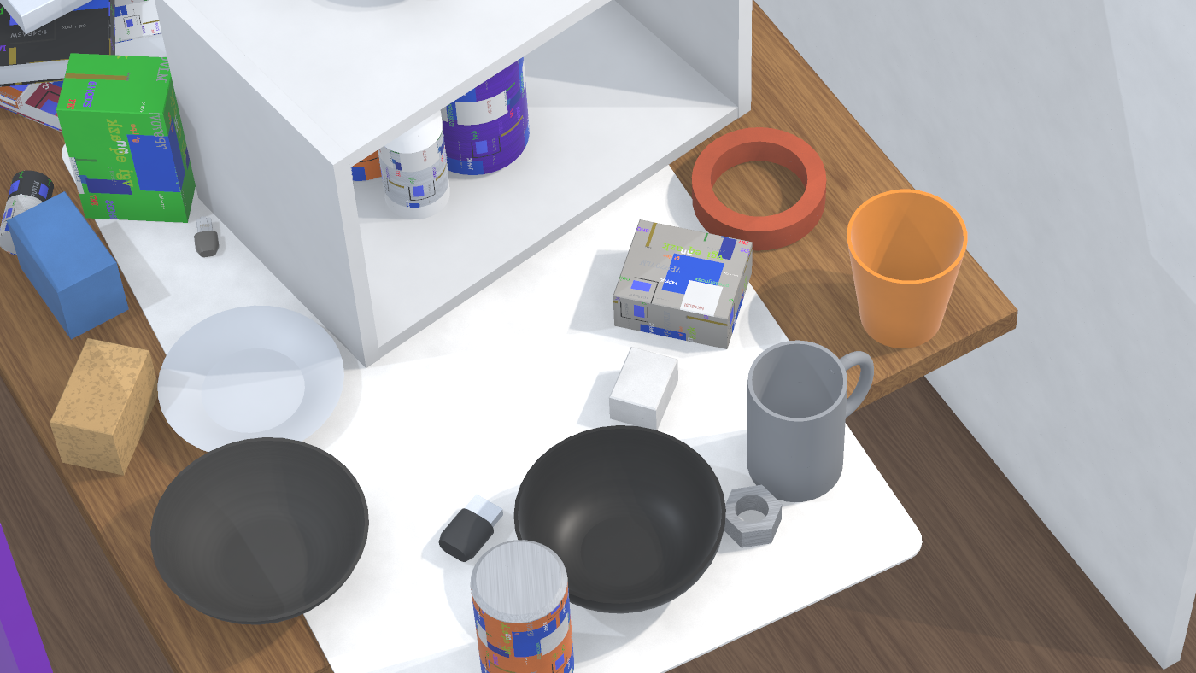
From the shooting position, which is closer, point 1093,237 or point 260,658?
point 260,658

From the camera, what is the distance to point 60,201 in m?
2.373

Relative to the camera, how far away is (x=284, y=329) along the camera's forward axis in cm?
235.1

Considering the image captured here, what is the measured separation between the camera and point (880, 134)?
3.060 meters

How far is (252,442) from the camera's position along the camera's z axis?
2249 millimetres

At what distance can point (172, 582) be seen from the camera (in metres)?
2.187

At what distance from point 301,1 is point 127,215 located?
28.8 cm

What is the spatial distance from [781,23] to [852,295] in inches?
33.16

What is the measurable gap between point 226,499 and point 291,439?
2.70 inches

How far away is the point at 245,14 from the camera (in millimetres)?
2233

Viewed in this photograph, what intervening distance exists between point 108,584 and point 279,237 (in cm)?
88.9

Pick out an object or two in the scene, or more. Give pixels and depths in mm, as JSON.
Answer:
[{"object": "cup", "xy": [905, 254], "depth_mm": 2348}, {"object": "bowl", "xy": [260, 530], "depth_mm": 2253}]

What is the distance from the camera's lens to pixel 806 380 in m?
2.247

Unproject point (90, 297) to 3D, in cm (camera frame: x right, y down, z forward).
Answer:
(-38.7, -3.0, 234.9)

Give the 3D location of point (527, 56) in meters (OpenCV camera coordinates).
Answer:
(-0.057, -0.228, 2.505)

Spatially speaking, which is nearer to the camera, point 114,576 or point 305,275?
point 305,275

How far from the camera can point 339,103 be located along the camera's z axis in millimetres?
2180

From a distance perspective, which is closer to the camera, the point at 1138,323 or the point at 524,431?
the point at 524,431
